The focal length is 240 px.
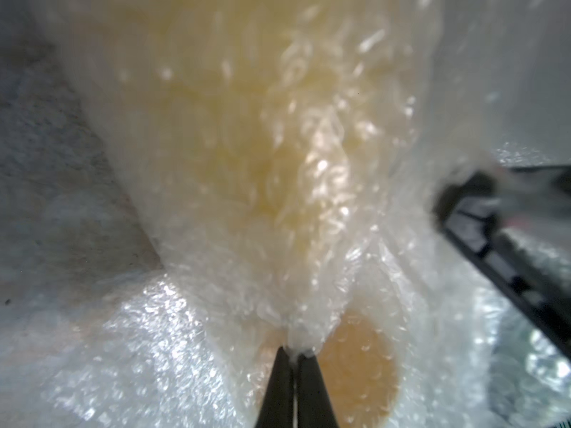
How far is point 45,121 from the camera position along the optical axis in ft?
0.275

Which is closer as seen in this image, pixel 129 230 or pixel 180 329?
pixel 129 230

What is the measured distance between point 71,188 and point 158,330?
0.230 ft

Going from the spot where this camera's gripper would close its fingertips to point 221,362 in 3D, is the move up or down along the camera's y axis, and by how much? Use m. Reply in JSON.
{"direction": "down", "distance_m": 0.029}

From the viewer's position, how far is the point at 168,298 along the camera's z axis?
11.7 cm

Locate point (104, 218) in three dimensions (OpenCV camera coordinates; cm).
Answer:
(-7.2, 0.2, 9.8)

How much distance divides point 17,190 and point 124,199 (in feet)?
0.098

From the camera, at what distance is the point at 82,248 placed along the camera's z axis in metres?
0.096

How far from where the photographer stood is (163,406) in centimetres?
12.9

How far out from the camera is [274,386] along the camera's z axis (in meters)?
0.072

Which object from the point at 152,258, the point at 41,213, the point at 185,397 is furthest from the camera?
the point at 185,397

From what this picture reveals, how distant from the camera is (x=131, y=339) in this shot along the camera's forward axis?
113 millimetres

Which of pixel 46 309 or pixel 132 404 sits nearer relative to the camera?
pixel 46 309

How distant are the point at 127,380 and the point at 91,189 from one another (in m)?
0.087

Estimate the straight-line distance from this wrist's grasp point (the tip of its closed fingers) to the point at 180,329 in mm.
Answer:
64

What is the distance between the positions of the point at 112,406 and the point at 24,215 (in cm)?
9.1

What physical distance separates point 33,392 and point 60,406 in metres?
0.013

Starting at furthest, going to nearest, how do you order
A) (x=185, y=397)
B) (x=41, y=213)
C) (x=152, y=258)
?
(x=185, y=397) > (x=152, y=258) > (x=41, y=213)

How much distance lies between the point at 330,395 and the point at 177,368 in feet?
0.273

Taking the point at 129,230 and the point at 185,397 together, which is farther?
the point at 185,397

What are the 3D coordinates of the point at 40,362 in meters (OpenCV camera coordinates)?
(-0.098, 0.056, 0.098)

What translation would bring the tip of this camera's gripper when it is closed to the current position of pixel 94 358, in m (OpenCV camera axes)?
(-0.087, 0.008, 0.013)

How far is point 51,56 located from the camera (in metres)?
0.081

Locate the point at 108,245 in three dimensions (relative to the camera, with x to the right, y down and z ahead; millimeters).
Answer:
(-72, 12, 100)

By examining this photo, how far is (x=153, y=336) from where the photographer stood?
118mm

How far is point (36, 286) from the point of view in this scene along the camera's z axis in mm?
92
